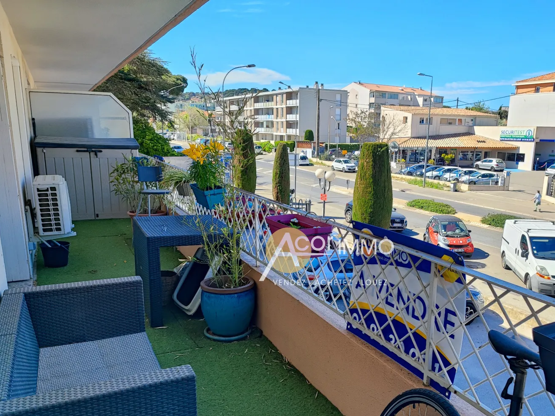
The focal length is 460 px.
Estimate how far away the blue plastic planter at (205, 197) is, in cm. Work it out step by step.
Edge pixels: (191, 189), (224, 189)
Actual span: about 30.5 cm
Span in pixels = 224 - 191 = 33 px
Distance = focal length * actual span / span in pixels = 460 * 30.5 / 33 = 425.2 cm
